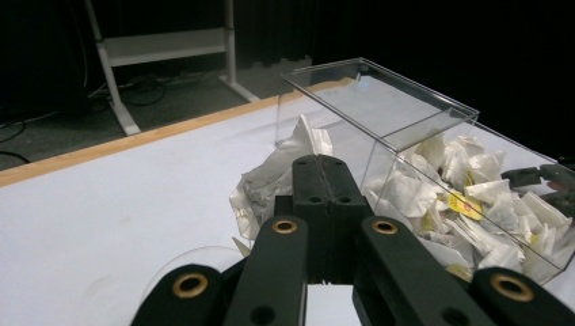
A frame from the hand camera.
Along the viewing direction, how far away is the tea bag located at [281, 178]?

Looking through the camera, the tea bag located at [281, 178] is about 14cm away.

Along the viewing direction, how far away is the point at [120, 110]?

Looking through the camera, the point at [120, 110] is about 160cm away.

Along the viewing direction, how far away is the point at [191, 103]?

Looking through the camera, the point at [191, 103] is about 181cm away.

Along the viewing direction, how far away is the point at [107, 288]?

Looking through the camera, the point at [107, 288] is about 26cm away.

Along the viewing direction, how far away is the point at [52, 129]?

Looking through the camera, the point at [52, 129] is about 149cm away.

Along the viewing direction, how far away is the point at [274, 15]?

Looking through the camera, the point at [274, 15] is about 218cm away.

Using depth, how far is the point at [120, 110] from the tea bag located at [281, 178]?

The straight-line distance between the point at [120, 110] and the tea bag located at [281, 178] is 175cm.

Please tell me the depth of the point at [170, 44] as seen from the camera.

The depth of the point at [170, 44] is 172cm.

